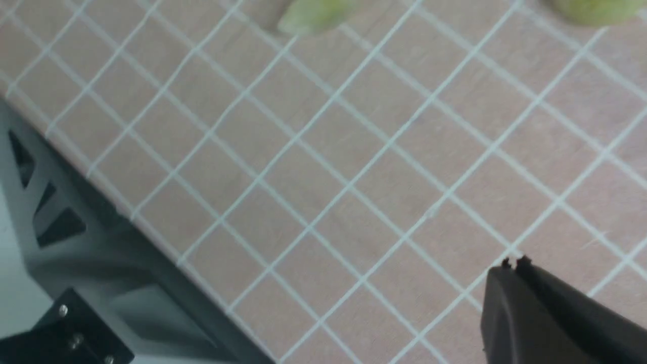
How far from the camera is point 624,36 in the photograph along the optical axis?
27.5 centimetres

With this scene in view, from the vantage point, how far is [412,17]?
30.0 centimetres

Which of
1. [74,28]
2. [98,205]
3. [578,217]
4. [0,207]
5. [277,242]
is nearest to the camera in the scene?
[578,217]

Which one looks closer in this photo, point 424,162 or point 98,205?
point 424,162

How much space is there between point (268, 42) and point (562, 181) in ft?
0.69

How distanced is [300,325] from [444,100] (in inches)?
6.81

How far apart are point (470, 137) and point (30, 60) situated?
0.33 m

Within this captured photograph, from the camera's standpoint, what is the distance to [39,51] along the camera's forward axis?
13.94 inches

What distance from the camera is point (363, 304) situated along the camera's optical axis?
0.29 meters

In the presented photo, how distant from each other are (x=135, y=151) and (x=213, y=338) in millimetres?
307

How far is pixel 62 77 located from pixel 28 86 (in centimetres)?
3.0

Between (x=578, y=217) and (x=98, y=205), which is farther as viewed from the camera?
(x=98, y=205)

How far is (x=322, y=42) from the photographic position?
311 millimetres

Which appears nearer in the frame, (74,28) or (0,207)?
(74,28)

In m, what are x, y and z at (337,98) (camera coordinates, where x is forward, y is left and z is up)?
(0.306, -0.003, 0.062)

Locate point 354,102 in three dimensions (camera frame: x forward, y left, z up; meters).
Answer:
(0.304, -0.014, 0.058)

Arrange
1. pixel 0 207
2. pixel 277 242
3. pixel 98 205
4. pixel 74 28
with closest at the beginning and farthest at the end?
1. pixel 277 242
2. pixel 74 28
3. pixel 0 207
4. pixel 98 205

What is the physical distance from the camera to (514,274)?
10.3cm

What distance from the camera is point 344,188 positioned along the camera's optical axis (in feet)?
0.99

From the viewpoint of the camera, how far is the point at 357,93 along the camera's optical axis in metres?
0.30

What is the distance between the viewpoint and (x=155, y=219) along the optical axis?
0.33m

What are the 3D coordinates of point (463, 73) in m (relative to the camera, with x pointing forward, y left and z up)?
(0.291, -0.082, 0.074)

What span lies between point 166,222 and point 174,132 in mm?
65
